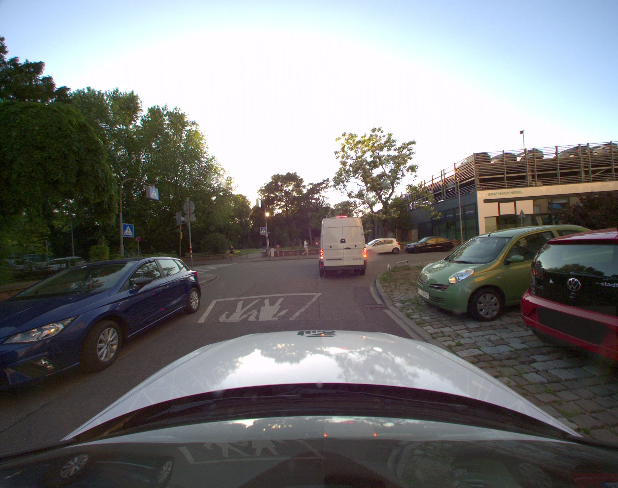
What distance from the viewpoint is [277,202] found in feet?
138

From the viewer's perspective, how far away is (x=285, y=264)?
1729cm

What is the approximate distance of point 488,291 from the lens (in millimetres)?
4098

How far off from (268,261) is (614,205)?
65.0 ft

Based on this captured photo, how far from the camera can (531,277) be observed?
298 centimetres

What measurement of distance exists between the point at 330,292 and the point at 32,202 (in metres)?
8.93

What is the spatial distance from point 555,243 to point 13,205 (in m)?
13.3

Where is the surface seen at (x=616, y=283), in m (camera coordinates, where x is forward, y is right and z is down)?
(2.09, 2.73, 0.37)

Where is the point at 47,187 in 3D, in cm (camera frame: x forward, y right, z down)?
(607, -697, -142)

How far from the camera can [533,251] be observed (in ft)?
10.2

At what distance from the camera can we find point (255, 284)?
352 inches

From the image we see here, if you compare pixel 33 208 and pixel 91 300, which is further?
pixel 33 208

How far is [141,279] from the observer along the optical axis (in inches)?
150

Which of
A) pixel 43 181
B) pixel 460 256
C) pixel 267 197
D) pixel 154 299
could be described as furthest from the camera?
pixel 267 197

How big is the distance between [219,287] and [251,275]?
10.4 ft

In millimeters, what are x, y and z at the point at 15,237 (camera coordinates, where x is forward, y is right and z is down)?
(7214, -9284, -162)

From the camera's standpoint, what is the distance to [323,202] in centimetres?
6659

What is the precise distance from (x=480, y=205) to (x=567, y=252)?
86.6ft

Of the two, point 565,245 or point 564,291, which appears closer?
point 564,291

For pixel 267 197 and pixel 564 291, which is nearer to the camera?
pixel 564 291

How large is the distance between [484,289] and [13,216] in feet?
45.6

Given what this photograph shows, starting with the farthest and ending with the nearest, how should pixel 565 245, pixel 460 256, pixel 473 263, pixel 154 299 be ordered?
pixel 460 256
pixel 473 263
pixel 154 299
pixel 565 245

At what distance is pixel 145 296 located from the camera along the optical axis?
3876 mm
